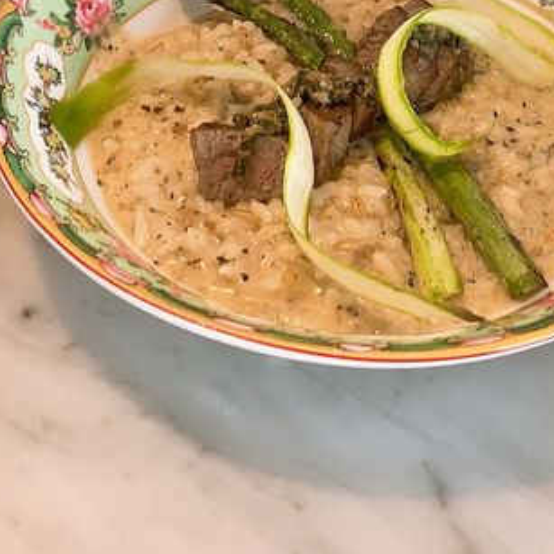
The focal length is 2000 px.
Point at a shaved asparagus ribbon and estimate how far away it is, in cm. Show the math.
Pixel: (293, 163)
Endpoints: (112, 69), (455, 318)
Size in the image = √((455 − 112)² + (318 − 69)²) = 424 px
Real size ≈ 13.1 cm
Distance from the camera = focal length × real size / size in the image = 2000 × 13.1 / 424 = 61.8 cm
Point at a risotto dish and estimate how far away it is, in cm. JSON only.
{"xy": [374, 156], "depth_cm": 63.3}
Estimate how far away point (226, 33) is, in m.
0.667
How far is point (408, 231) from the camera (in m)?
0.604
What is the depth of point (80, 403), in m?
0.587
